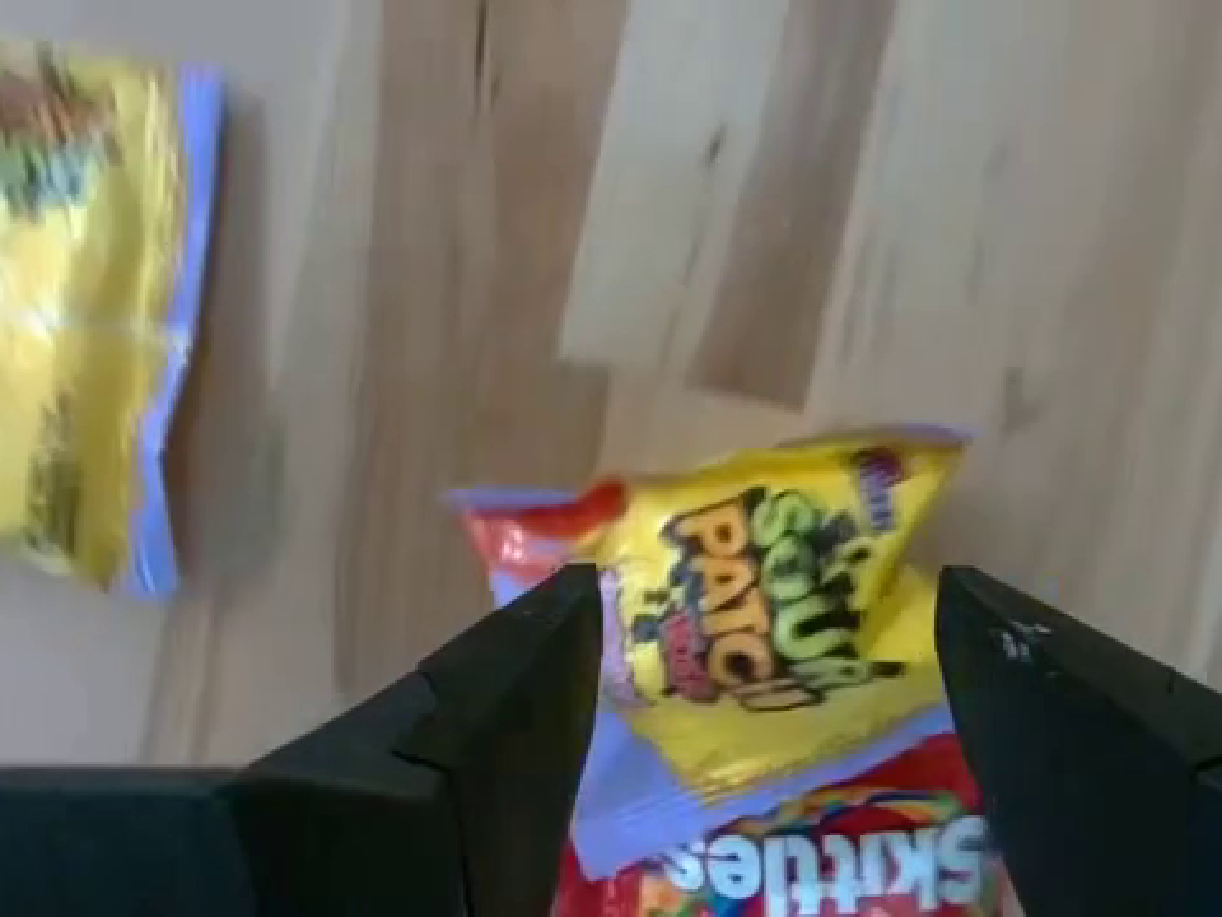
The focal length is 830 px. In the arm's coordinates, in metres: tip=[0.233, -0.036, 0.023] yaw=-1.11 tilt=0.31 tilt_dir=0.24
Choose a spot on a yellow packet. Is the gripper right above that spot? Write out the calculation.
Yellow packet: at (762, 599)
Going straight down, the gripper lands at: (766, 592)
Offset right in the image ≈ 0.000 m
Offset up in the image ≈ -0.001 m
Image right, in the arm's axes = (cos(yaw), sin(yaw)) = (cos(-1.11), sin(-1.11)) = (0.445, -0.896)
Image up, in the arm's axes = (-sin(yaw), cos(yaw)) = (0.896, 0.445)
Move = offset right * image right + offset up * image up = 0.000 * (0.445, -0.896) + (-0.001) * (0.896, 0.445) = (-0.001, 0.000) m
Target = tip + move = (0.233, -0.036) + (-0.001, 0.000) = (0.232, -0.036) m
Length of the move = sqrt((-0.001)^2 + 0.000^2) = 0.001 m
Lined up (within 0.02 m)? 0.001 < 0.02, so yes
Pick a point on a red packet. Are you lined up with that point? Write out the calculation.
Red packet: at (838, 854)
Going straight down, the gripper lands at: (766, 592)
Offset right in the image ≈ 0.014 m
Offset up in the image ≈ -0.046 m
Image right, in the arm's axes = (cos(yaw), sin(yaw)) = (cos(-1.11), sin(-1.11)) = (0.445, -0.896)
Image up, in the arm's axes = (-sin(yaw), cos(yaw)) = (0.896, 0.445)
Move = offset right * image right + offset up * image up = 0.014 * (0.445, -0.896) + (-0.046) * (0.896, 0.445) = (-0.035, -0.033) m
Target = tip + move = (0.233, -0.036) + (-0.035, -0.033) = (0.198, -0.069) m
Length of the move = sqrt((-0.035)^2 + (-0.033)^2) = 0.048 m
Lined up (within 0.02 m)? 0.048 >= 0.02, so no
